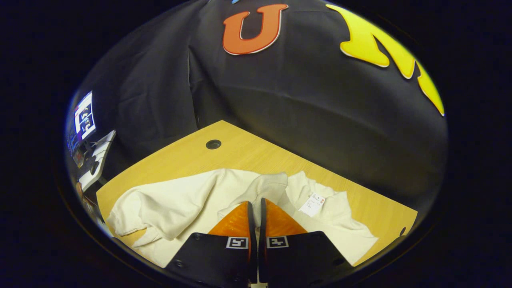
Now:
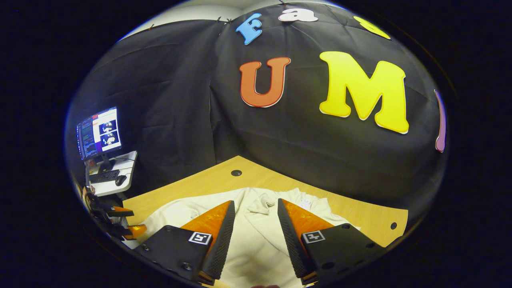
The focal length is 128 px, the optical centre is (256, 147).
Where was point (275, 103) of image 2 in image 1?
[268, 45]
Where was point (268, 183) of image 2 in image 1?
[257, 161]
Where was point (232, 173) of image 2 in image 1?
[207, 144]
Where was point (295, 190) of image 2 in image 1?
[299, 175]
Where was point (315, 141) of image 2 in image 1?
[334, 96]
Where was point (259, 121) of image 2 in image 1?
[246, 70]
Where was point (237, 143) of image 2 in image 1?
[220, 104]
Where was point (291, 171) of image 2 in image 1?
[292, 143]
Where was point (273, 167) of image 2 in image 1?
[267, 137]
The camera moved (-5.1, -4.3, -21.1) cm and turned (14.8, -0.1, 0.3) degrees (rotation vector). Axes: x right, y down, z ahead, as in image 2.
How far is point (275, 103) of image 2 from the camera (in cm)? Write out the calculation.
Same point in image 1: (268, 45)
Lens distortion: too large to triangulate
Depth ~ 54.1 cm
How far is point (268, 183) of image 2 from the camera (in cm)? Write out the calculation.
Same point in image 1: (257, 161)
Lens distortion: too large to triangulate
Depth ~ 56.2 cm
